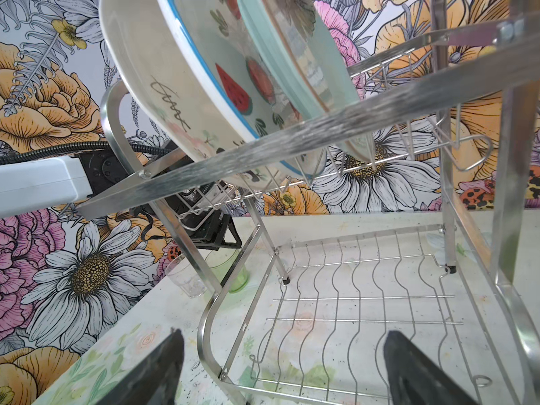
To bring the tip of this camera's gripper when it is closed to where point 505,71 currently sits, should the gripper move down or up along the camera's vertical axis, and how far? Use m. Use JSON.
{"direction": "up", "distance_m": 0.094}

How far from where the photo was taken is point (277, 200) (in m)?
0.799

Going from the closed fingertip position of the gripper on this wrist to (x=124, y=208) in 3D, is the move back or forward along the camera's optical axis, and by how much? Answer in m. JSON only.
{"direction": "forward", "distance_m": 0.077}

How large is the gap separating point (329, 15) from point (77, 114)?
27.35 inches

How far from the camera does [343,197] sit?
640 mm

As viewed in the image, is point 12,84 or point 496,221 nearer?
point 496,221

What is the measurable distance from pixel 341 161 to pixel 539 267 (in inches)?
15.81

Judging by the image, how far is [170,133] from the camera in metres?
0.169

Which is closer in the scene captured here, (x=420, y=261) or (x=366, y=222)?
(x=420, y=261)

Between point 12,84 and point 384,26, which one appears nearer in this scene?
point 384,26

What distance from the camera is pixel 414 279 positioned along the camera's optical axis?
0.375 m

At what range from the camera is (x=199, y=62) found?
124mm

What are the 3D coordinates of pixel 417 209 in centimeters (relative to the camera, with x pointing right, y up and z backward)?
(37.0, -1.8, -54.1)

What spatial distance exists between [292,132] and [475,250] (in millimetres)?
232

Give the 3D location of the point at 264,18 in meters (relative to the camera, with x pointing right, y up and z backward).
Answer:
(-0.002, 0.082, -0.114)

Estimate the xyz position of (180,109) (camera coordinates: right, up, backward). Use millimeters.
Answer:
(-73, 71, -197)

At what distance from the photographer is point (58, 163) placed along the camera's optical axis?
12.22 inches

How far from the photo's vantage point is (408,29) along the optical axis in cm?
40.2

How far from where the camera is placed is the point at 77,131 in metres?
0.676

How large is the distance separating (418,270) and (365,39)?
42.1cm

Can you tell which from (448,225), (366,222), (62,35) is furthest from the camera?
(62,35)

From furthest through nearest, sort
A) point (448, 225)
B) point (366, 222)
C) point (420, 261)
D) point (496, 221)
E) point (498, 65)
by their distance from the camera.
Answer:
point (366, 222) > point (420, 261) > point (448, 225) > point (496, 221) > point (498, 65)

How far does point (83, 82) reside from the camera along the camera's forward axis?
69.7cm

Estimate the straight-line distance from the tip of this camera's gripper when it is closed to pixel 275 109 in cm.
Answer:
18.8

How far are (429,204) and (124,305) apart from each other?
90.6 centimetres

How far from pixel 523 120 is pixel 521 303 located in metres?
0.131

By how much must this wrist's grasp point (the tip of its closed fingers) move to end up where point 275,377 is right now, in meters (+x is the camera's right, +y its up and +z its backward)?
(0.004, -0.198, -0.247)
